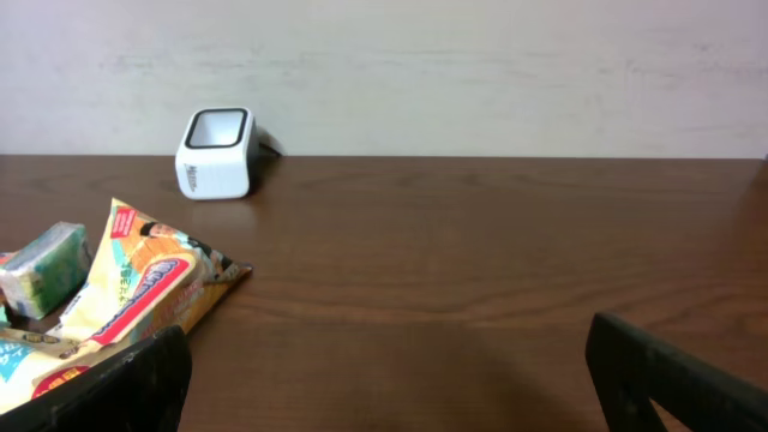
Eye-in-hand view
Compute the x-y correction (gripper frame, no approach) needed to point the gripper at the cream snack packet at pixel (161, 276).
left 16.1 cm, down 8.7 cm
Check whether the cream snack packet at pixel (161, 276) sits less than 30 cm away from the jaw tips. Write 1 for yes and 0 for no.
1
